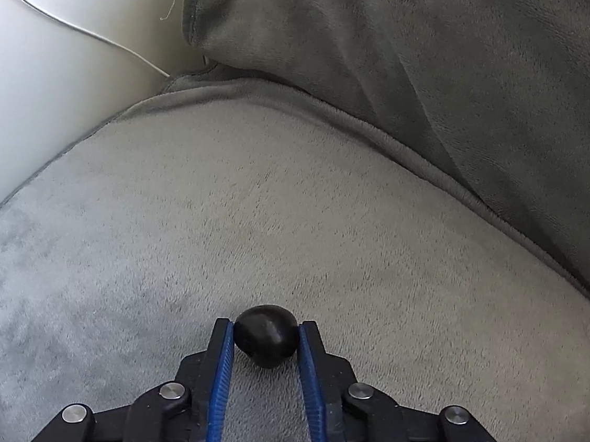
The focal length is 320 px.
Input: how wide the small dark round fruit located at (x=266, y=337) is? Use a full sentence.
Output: From the image, the width of the small dark round fruit located at (x=266, y=337) is estimated at 25 millimetres.
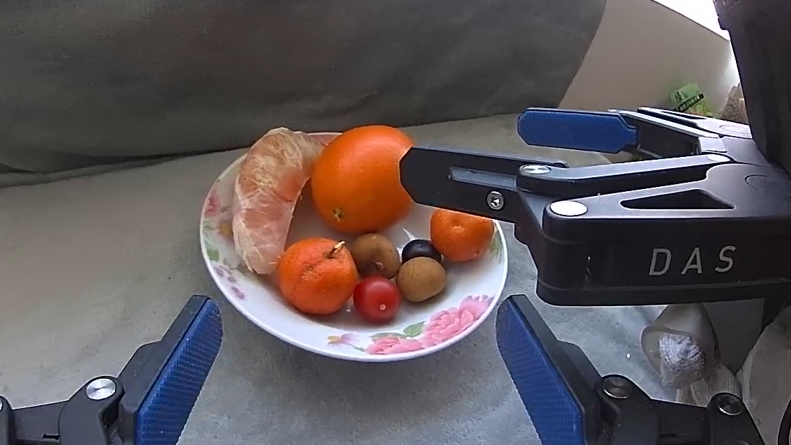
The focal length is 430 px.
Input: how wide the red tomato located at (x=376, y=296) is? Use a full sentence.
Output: From the image, the width of the red tomato located at (x=376, y=296) is estimated at 26 millimetres.
